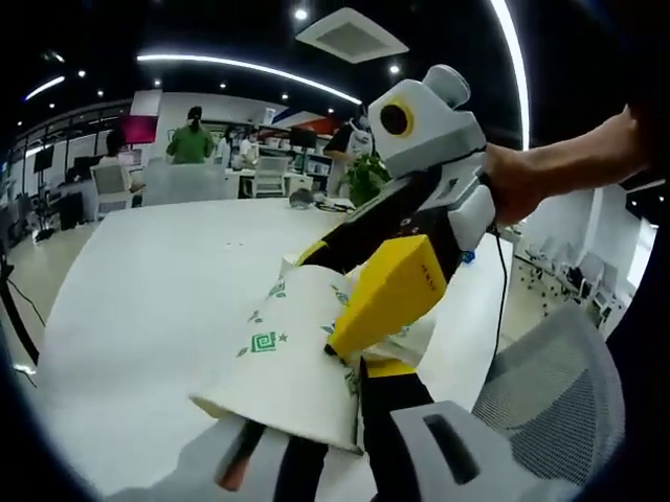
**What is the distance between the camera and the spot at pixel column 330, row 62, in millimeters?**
2743 mm.

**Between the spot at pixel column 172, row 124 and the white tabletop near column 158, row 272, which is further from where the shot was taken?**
The spot at pixel column 172, row 124.

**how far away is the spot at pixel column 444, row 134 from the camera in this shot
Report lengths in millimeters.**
113 mm.

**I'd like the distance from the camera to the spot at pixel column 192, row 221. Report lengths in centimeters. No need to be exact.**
65 cm.

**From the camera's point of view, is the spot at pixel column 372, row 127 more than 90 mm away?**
Yes.

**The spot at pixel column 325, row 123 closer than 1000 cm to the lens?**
Yes.

